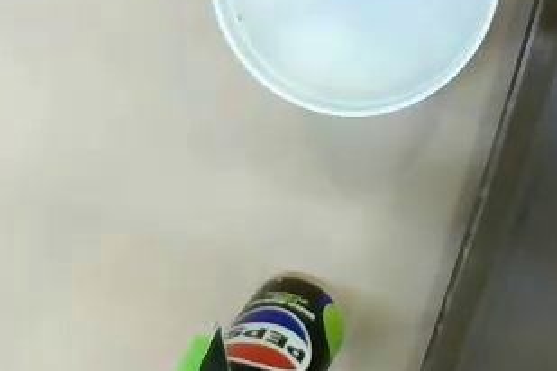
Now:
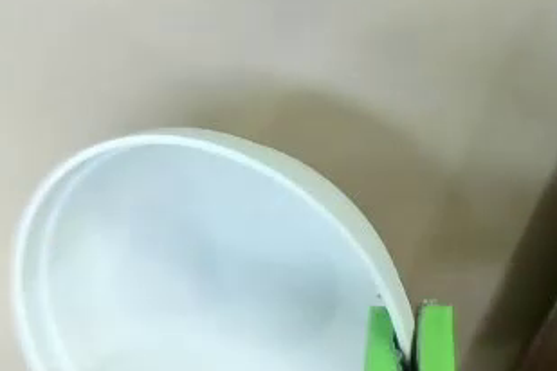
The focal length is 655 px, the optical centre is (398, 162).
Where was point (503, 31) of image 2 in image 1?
out of view
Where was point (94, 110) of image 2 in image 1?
out of view
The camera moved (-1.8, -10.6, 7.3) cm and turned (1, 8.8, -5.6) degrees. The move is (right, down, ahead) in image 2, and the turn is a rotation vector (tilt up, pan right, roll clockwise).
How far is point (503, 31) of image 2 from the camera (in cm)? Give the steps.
In image 1: out of view, so can't triangulate
Depth by eye: about 19.4 cm
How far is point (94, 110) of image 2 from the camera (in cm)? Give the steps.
In image 1: out of view, so can't triangulate
Depth by eye: about 20.2 cm
